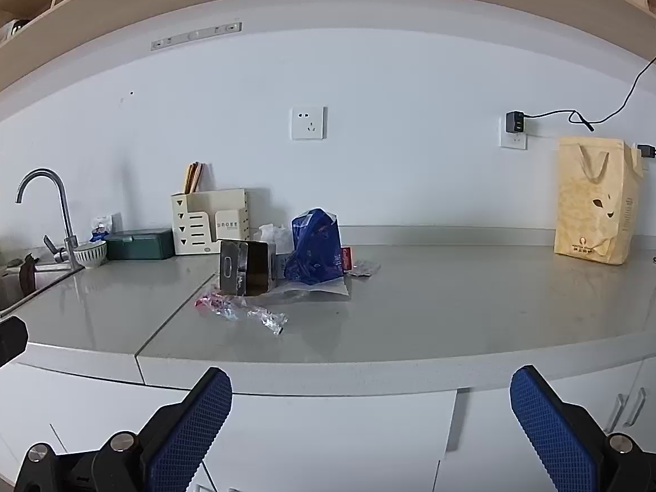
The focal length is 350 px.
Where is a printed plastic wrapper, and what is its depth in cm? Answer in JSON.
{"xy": [231, 307], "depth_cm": 50.0}
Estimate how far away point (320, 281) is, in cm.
56.9
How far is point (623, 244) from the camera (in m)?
0.778
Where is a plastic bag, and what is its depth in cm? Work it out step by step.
Location: (316, 259)
Opposite edges: (308, 212), (314, 283)
Apparent size = √((314 - 308)² + (283 - 212)²) = 71 px
True size ≈ 12.3 cm
Depth = focal length · true size / apparent size = 350 · 12.3 / 71 = 60.6 cm
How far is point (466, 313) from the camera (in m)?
0.530
